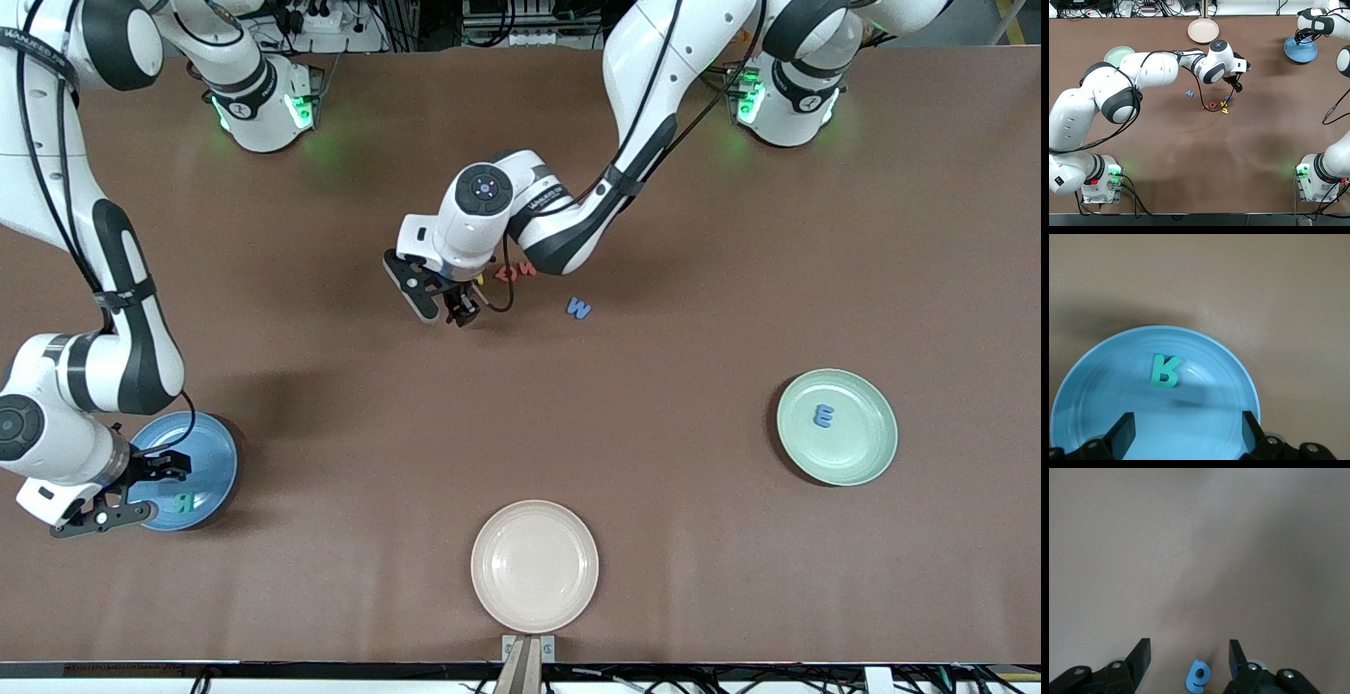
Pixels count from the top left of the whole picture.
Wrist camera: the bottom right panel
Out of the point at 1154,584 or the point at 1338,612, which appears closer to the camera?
the point at 1154,584

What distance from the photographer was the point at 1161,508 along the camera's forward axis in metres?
0.225

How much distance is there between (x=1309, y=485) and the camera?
0.871ft

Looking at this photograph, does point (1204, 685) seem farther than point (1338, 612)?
No

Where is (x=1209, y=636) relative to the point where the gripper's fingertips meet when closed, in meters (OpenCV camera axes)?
(0.021, 0.002, 0.054)

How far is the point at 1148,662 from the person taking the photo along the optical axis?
6.06 inches

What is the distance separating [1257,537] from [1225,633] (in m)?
0.131

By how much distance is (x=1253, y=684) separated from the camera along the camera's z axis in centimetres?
9.1

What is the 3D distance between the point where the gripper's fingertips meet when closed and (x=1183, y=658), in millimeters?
54

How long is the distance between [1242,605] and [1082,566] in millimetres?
193

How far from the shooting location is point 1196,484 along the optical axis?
0.236 meters

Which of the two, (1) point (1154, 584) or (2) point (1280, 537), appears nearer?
(1) point (1154, 584)

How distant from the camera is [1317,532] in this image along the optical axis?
0.850 feet

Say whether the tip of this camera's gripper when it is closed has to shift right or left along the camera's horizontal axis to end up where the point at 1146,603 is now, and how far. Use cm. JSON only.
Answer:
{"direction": "left", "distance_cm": 5.2}

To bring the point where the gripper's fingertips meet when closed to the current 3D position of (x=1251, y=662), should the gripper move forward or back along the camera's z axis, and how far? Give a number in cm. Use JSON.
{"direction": "back", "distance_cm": 4.6}

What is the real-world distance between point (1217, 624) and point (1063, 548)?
0.195m

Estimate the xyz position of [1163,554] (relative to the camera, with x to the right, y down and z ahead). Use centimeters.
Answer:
(-4.5, -3.4, 21.9)

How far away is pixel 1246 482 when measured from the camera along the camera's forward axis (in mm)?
248

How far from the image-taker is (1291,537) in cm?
25.1

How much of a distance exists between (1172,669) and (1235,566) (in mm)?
145

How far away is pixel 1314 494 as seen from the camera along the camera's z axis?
26.5 centimetres

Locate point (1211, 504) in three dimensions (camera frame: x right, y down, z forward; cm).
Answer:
(1.3, -10.1, 23.6)

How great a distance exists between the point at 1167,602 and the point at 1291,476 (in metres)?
0.251

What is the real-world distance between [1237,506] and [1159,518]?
10.4cm

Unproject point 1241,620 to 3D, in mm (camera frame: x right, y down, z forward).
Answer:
(51, 46, 227)
